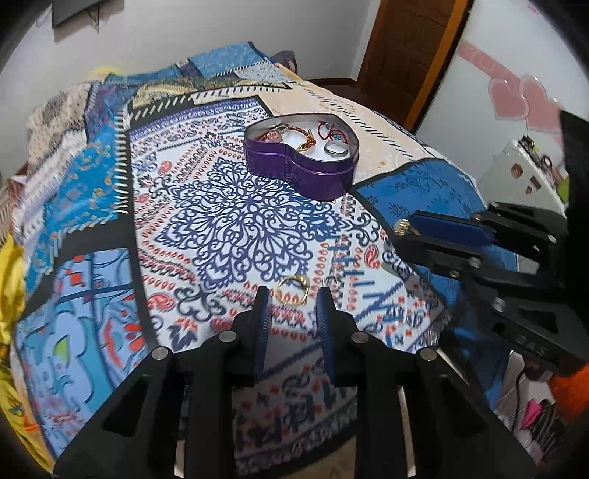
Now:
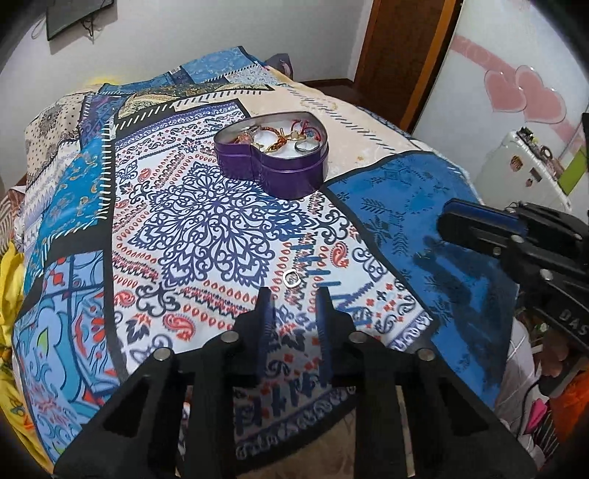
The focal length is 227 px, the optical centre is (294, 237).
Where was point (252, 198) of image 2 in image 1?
[285, 198]
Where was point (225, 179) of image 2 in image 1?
[253, 176]
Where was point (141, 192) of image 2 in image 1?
[162, 186]
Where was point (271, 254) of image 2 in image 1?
[310, 255]
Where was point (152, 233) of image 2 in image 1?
[180, 230]
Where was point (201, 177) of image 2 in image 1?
[228, 173]
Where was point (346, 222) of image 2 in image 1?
[377, 225]
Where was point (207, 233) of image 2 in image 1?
[242, 233]
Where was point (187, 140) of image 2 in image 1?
[208, 134]
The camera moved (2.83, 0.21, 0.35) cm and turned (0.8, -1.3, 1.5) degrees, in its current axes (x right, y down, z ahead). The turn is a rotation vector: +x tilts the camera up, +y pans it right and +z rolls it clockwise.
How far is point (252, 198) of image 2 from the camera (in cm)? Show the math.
Match in image 1: (285, 198)
Lens distortion: small
Corrected for the turn = (285, 198) rotated by (-0.8, 1.3, -1.5) degrees = (289, 201)
Parallax in x = 289 − 252 = 37 px
Pixels from centre = 289 − 294 = -5 px
Depth = (focal length × move right − pixels from centre × move ahead) ÷ parallax = (227 × 2.83 − (-5) × 0.35) ÷ 37 = (642.41 − (-1.75)) ÷ 37 = 644.16 ÷ 37 = 17.4 cm
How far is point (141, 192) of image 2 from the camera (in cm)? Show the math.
Match in image 1: (162, 186)
Lens distortion: too large to triangulate
Estimated depth ≈ 17.0 cm
